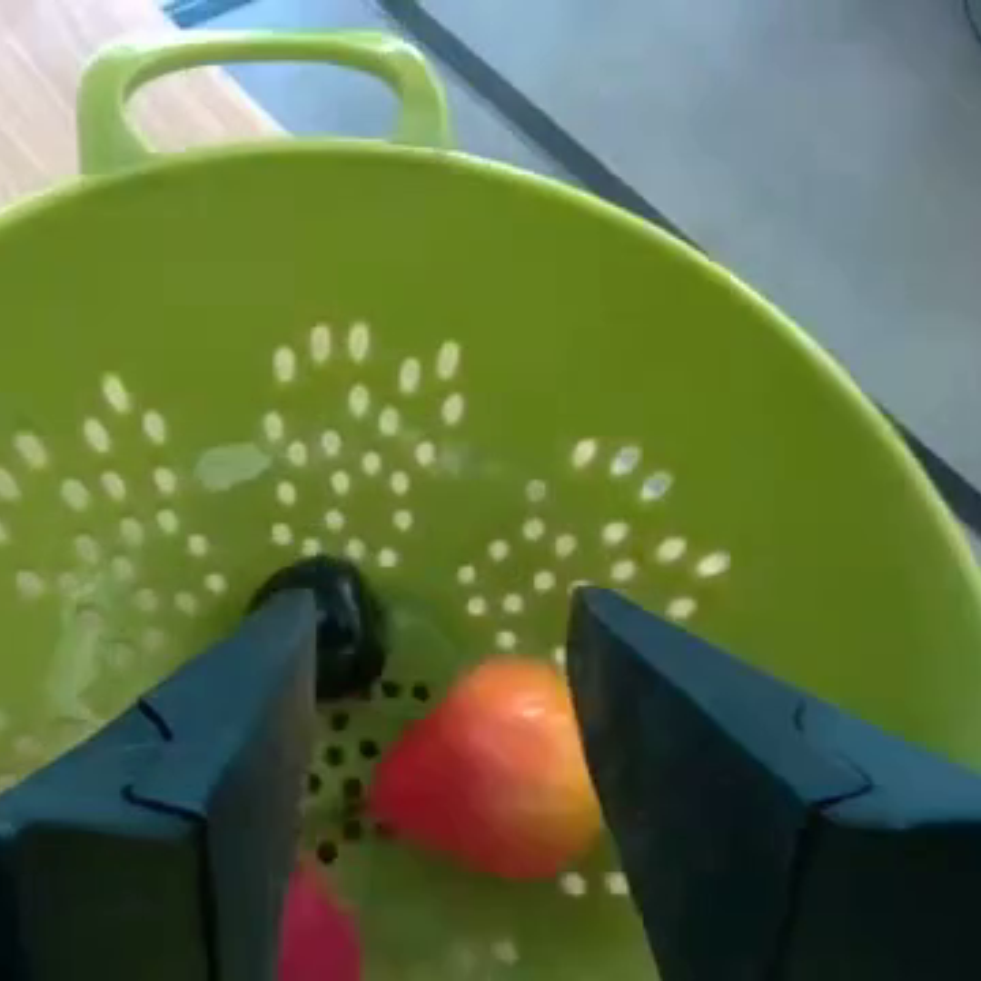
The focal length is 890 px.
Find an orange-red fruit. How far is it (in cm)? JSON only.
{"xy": [494, 769], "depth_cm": 13.7}
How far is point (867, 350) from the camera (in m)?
1.490
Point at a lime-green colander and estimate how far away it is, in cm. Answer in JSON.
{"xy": [325, 410], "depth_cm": 15.6}
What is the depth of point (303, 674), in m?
0.089
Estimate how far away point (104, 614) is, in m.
0.146
